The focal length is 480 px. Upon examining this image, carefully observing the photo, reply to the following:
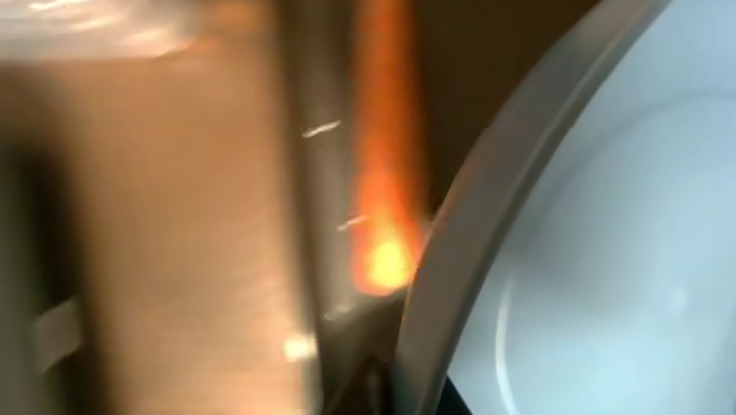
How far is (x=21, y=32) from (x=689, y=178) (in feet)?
0.874

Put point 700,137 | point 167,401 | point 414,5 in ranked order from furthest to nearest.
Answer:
point 167,401 → point 414,5 → point 700,137

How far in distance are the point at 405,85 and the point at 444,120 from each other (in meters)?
0.025

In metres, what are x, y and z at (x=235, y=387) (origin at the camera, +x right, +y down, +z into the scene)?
(-0.065, 0.089, 0.239)

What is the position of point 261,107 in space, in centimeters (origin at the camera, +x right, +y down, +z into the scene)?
(-4.9, -4.6, 22.3)

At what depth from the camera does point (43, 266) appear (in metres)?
0.227

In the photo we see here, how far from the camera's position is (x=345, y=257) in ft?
0.750

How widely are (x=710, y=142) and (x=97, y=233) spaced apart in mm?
246

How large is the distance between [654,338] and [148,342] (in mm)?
217

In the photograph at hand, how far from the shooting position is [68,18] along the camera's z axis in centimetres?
21.6

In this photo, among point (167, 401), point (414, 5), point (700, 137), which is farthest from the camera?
point (167, 401)

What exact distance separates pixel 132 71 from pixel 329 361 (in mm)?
163

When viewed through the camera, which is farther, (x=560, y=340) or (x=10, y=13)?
(x=10, y=13)

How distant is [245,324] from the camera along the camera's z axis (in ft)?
0.773

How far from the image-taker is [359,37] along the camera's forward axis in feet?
0.711

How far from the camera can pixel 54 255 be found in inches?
8.92

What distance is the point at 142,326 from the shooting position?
0.773 ft

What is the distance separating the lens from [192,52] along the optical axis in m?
0.221

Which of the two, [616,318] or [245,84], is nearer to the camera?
[616,318]

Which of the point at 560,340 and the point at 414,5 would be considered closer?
the point at 560,340

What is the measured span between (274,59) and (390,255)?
4.17 inches

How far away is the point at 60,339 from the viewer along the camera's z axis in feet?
0.761

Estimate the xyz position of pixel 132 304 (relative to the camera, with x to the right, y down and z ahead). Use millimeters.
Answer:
(-112, 46, 234)
